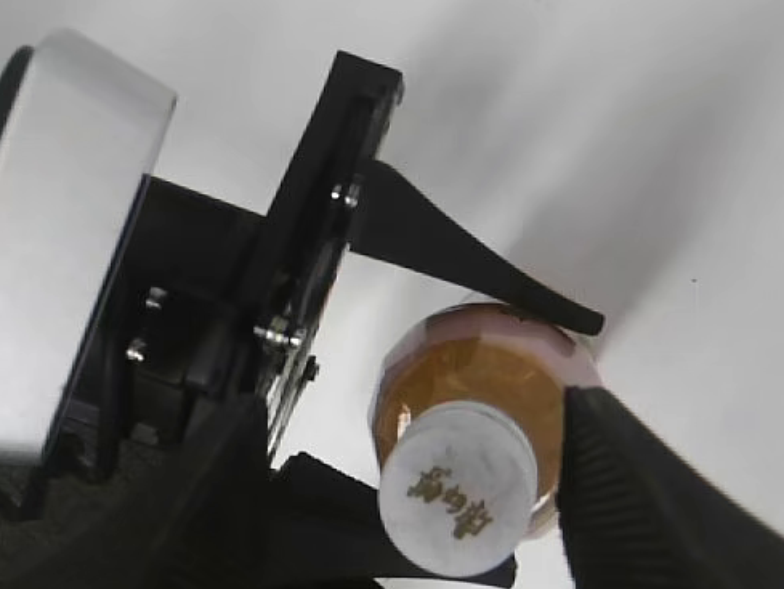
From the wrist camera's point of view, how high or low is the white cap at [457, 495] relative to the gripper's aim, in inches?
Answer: 1.0 inches down.
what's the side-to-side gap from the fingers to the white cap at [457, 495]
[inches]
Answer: Roughly 0.3 inches right for the white cap at [457, 495].
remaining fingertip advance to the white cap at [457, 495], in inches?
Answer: The white cap at [457, 495] is 0.8 inches ahead.
